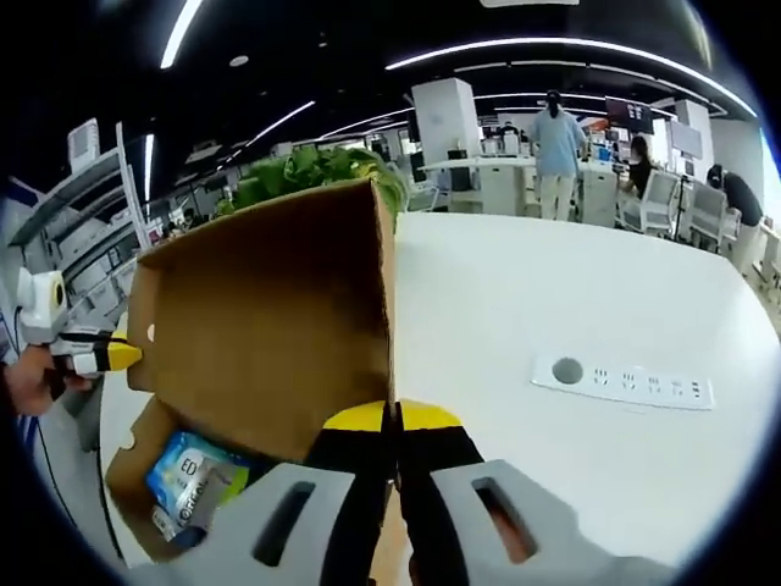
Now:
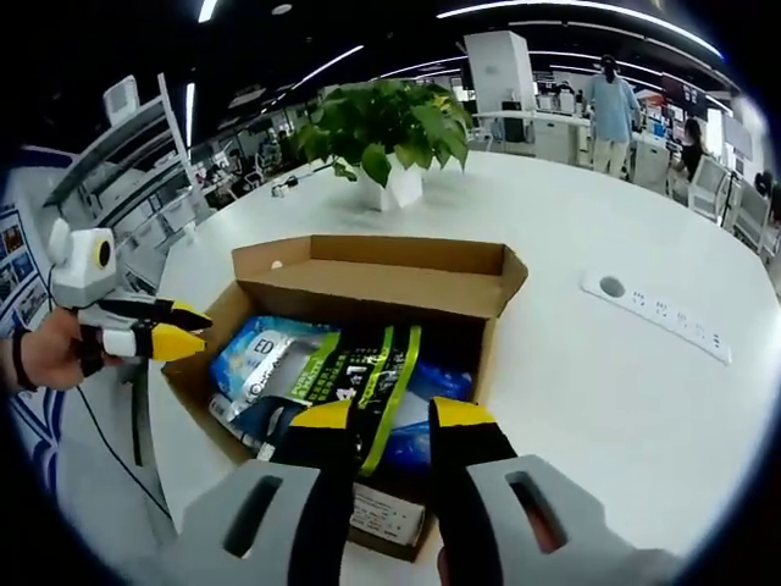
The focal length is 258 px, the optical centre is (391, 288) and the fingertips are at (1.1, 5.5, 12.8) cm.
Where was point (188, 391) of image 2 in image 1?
[129, 503]
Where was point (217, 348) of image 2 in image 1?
[150, 463]
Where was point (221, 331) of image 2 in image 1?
[150, 444]
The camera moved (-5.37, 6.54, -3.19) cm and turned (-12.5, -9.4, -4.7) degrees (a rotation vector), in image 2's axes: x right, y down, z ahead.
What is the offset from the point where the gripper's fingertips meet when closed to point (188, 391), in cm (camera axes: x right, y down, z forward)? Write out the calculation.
Same point in image 1: (129, 503)
Lens distortion: too large to triangulate
Depth by eye ≈ 19.9 cm
Right of the camera ≈ -22.2 cm
Down from the camera ≈ 11.2 cm
From the fingertips = (right, down, depth) - fingertips = (-22.2, 11.2, 19.9) - (1.1, 5.5, 12.8) = (-23.3, 5.7, 7.1) cm
Is that point where the fingertips would close? no
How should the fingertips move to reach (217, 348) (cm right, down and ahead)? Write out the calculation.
Same point in image 1: (150, 463)
Lens distortion: too large to triangulate
Depth by eye ≈ 25.3 cm
Right of the camera ≈ -20.9 cm
Down from the camera ≈ 7.2 cm
From the fingertips = (right, down, depth) - fingertips = (-20.9, 7.2, 25.3) - (1.1, 5.5, 12.8) = (-22.0, 1.7, 12.5) cm
Is that point where the fingertips would close? no
